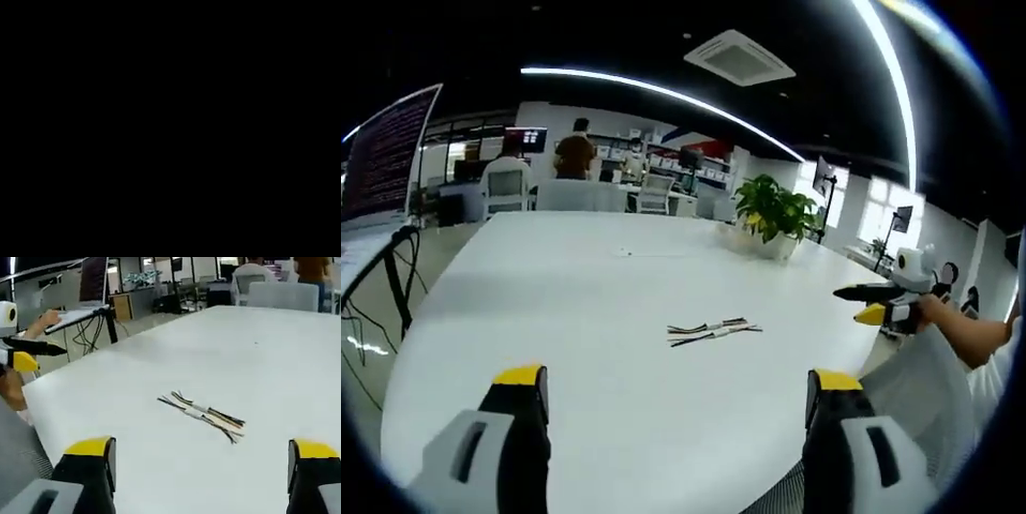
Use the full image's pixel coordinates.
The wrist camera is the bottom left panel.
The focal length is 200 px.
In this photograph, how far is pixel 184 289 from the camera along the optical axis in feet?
17.585

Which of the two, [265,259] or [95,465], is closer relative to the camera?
[95,465]

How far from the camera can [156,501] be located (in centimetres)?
20.8

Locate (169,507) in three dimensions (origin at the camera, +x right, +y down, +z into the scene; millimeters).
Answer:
(-6, 137, 199)

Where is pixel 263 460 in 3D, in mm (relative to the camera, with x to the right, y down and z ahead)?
(113, 99, 227)

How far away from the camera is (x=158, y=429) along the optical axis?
31.9cm

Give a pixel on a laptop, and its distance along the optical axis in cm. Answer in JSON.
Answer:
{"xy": [90, 286], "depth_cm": 77.7}

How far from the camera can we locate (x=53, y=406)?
0.419m

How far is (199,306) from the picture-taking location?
496.4 centimetres

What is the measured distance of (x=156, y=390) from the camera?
0.425m

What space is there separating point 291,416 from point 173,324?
0.750 metres

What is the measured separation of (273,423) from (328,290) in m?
2.653

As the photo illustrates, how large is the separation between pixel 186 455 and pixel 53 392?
1.326 feet

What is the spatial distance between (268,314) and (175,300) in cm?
475.3

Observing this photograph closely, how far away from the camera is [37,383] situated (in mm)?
547

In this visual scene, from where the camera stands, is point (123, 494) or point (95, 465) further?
point (123, 494)

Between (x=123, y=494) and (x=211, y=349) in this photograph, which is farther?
(x=211, y=349)

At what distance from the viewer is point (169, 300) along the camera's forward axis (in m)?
5.267
